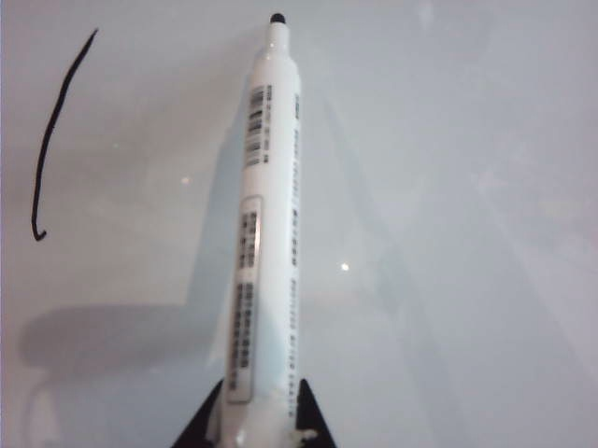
Q: What distance separates the spot at pixel (247, 401) from the camera in inches?
A: 3.2
